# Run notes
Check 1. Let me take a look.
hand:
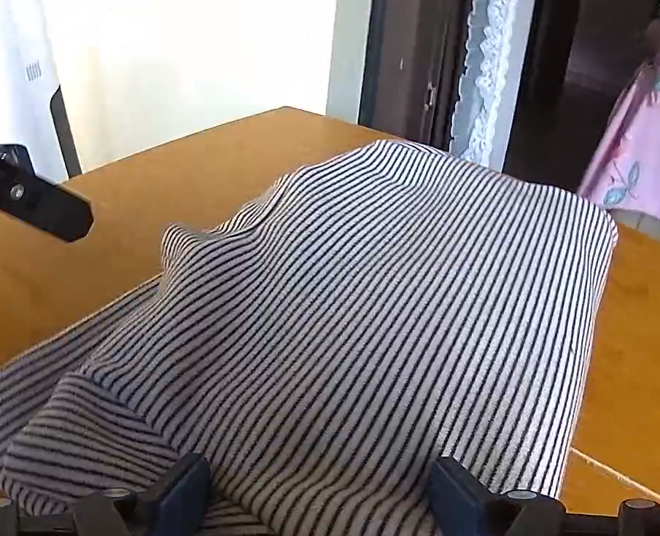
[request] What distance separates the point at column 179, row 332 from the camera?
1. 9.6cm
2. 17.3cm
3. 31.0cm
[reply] 2
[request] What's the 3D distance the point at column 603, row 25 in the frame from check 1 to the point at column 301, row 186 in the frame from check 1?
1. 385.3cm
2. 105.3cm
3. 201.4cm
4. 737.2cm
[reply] 1
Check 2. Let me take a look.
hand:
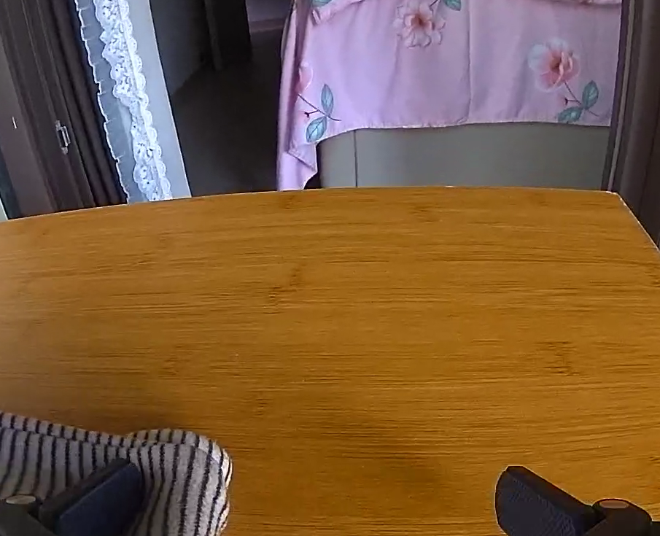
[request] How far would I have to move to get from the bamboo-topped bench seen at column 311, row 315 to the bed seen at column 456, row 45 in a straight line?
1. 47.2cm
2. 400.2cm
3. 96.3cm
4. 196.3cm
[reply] 3
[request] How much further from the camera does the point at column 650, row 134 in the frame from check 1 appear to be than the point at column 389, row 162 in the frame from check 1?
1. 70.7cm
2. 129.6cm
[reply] 1
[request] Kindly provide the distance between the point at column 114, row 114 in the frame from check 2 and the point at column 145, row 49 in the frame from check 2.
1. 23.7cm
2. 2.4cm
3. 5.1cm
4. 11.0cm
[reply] 4
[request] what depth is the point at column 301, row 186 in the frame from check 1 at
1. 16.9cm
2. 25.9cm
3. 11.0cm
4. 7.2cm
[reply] 2
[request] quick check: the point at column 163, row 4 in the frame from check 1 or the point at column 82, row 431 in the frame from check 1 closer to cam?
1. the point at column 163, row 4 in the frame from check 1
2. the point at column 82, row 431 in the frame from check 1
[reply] 2
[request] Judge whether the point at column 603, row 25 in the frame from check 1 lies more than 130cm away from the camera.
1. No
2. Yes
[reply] 2
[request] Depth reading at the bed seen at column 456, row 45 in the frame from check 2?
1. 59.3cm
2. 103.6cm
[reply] 2
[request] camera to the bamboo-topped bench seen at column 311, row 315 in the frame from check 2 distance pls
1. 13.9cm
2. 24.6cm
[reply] 2
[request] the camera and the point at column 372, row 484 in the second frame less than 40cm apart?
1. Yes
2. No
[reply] 1
